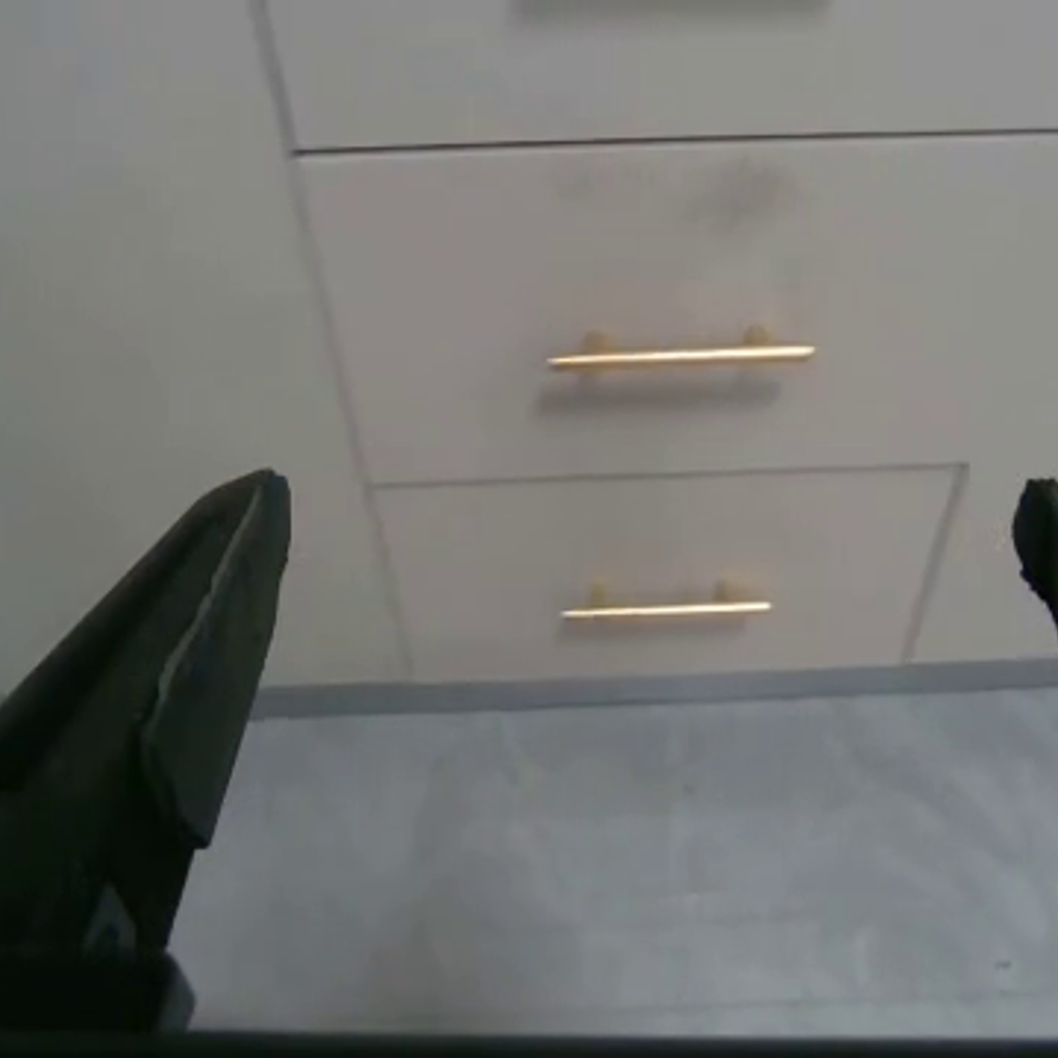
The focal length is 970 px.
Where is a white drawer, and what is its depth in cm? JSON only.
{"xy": [859, 248], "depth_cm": 56.6}
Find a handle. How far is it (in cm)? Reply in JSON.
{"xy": [598, 357], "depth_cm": 59.9}
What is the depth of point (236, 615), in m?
0.10
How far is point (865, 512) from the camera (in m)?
0.72
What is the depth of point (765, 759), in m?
0.81
